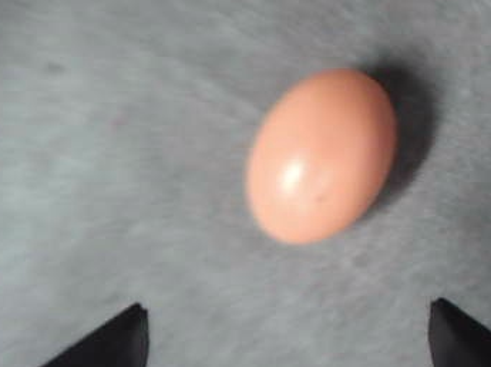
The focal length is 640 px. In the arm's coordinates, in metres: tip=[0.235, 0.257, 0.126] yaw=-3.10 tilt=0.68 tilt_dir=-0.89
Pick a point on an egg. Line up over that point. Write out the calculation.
Egg: pixel (322, 154)
Going straight down, the gripper lands at: (417, 303)
Error right in the picture ≈ -0.018 m
Error up in the picture ≈ 0.045 m
Picture right, in the arm's axes = (cos(yaw), sin(yaw)) = (cos(-3.10), sin(-3.10)) = (-0.999, -0.042)
Picture up, in the arm's axes = (-sin(yaw), cos(yaw)) = (0.042, -0.999)
Move = error right × picture right + error up × picture up = -0.018 × (-0.999, -0.042) + 0.045 × (0.042, -0.999) = (0.020, -0.044) m
Goal = tip + move = (0.235, 0.257) + (0.020, -0.044) = (0.255, 0.213) m
Length of the move = √(0.020² + (-0.044)²) = 0.048 m
Lined up to begin with (within 0.02 m)? 0.048 ≥ 0.02, so no
